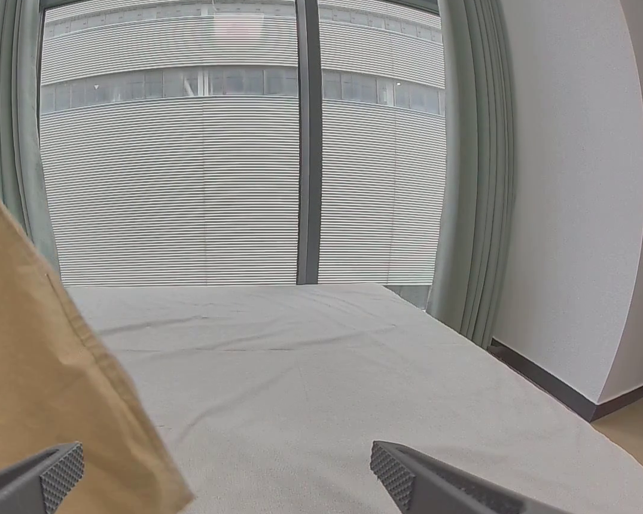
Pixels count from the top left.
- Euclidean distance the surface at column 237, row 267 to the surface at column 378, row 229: 0.7 meters
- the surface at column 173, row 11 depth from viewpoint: 1.2 meters
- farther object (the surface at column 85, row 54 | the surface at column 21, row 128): The surface at column 85, row 54
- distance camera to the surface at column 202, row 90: 1.4 meters
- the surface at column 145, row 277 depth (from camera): 1.4 meters
